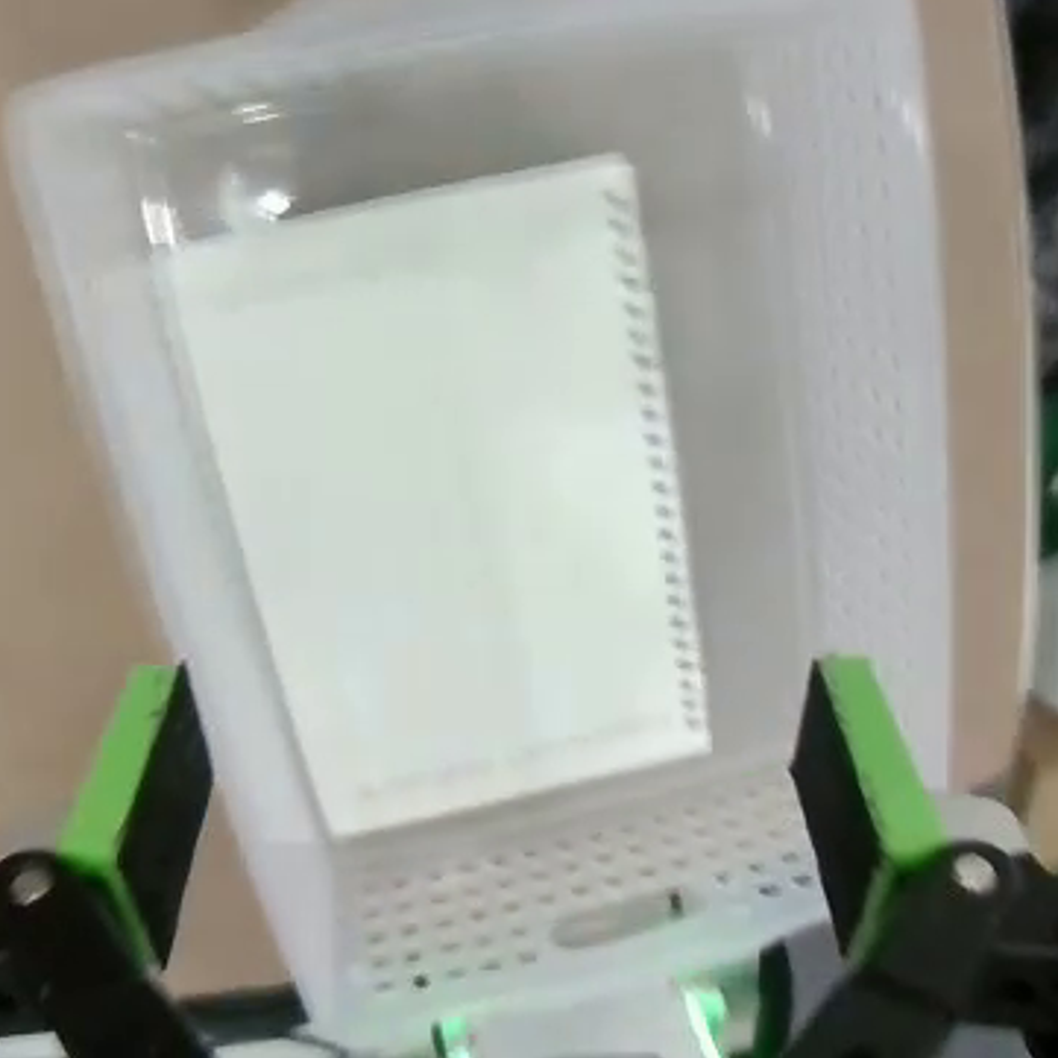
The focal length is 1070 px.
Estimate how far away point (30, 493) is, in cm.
30.1
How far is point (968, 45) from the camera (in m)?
0.325
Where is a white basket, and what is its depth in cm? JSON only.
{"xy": [754, 83], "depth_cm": 31.2}
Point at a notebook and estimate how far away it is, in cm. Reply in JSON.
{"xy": [429, 388], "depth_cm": 31.8}
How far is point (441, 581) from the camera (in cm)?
33.5
